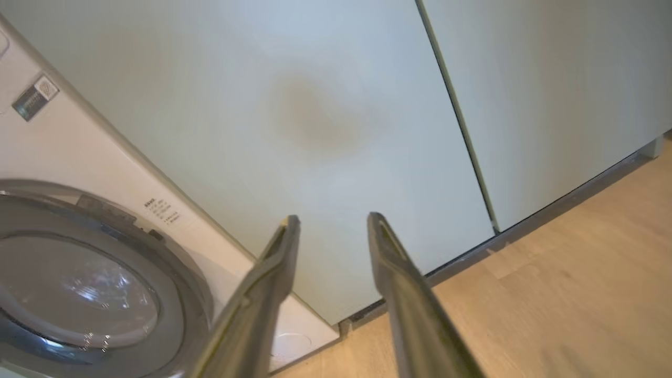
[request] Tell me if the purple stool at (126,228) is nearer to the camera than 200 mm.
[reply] No purple stool in view, so I can't say.
[request] Where in the image can you see any green cabinet panel?
[reply] (314,121)
